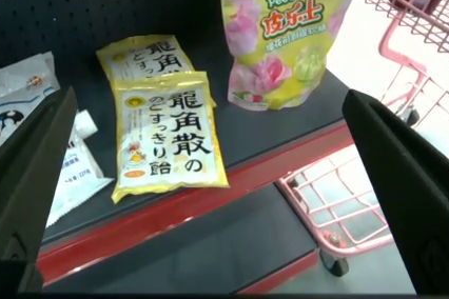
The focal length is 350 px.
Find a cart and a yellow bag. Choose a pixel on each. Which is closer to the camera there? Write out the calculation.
Cart: at (328, 192), depth ≈ 96.1 cm
Yellow bag: at (169, 157), depth ≈ 40.7 cm
Compare the depths: 40.7 < 96.1
Answer: yellow bag
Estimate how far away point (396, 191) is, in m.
0.097
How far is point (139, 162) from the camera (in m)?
0.402
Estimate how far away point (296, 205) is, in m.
0.810
